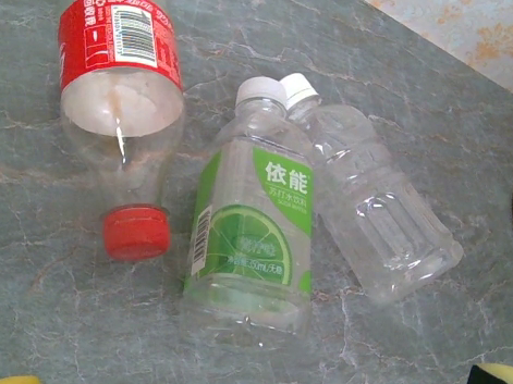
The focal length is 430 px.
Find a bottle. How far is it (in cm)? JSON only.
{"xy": [123, 103], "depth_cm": 19.8}
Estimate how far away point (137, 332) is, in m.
0.218
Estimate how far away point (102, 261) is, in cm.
22.2
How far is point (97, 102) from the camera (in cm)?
19.4
